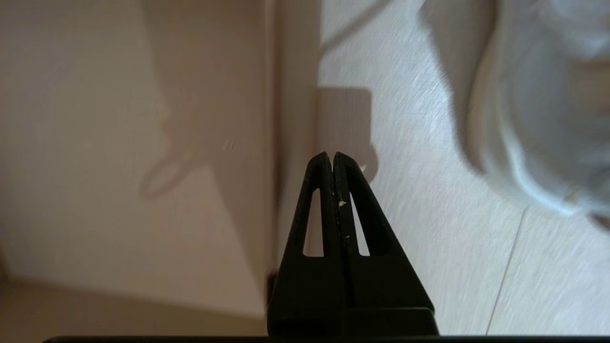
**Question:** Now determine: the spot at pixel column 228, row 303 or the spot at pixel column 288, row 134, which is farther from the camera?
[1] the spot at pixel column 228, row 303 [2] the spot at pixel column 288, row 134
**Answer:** 1

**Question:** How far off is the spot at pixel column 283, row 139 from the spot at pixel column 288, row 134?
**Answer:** 0.5 cm

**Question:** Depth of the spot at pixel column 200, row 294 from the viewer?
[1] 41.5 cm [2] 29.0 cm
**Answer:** 2

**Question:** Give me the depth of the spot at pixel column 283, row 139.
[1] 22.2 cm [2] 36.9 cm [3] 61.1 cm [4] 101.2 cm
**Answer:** 1

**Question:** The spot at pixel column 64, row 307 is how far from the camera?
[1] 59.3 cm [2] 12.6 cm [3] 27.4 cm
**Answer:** 3

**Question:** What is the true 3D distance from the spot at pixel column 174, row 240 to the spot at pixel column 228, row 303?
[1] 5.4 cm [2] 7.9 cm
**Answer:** 2

